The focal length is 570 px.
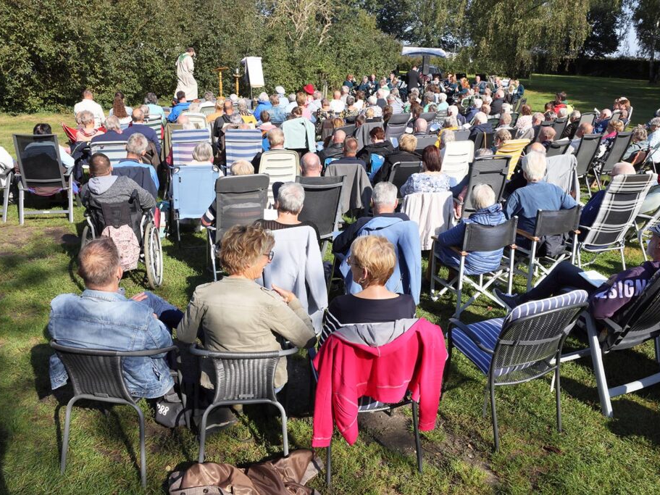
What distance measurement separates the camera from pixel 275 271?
4114mm

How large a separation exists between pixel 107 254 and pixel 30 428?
4.42 ft

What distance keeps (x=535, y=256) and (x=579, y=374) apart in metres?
1.49

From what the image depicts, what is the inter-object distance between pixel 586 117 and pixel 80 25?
44.9ft

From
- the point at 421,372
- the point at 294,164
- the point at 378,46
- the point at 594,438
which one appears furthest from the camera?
the point at 378,46

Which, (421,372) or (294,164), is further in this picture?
(294,164)

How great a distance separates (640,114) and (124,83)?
809 inches

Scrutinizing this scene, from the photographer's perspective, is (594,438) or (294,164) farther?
(294,164)

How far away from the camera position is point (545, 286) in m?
4.40

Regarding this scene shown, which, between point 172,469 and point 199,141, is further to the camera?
point 199,141

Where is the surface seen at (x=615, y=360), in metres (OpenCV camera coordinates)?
(2.30, 0.91, 4.54)

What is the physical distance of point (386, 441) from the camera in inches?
140

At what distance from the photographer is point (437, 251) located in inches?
213

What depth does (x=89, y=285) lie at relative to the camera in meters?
3.10

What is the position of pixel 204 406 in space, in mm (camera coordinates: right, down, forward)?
(-770, 980, 3516)

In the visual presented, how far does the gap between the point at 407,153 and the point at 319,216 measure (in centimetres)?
238

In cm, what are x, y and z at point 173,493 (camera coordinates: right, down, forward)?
(-79, 124, 289)

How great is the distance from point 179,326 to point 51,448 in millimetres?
1100

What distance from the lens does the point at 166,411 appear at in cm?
356

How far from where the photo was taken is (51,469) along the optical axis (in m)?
3.24

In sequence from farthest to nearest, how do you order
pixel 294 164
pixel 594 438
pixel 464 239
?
pixel 294 164 > pixel 464 239 > pixel 594 438

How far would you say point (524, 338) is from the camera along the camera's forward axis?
3277 millimetres

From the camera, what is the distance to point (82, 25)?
16.2 metres
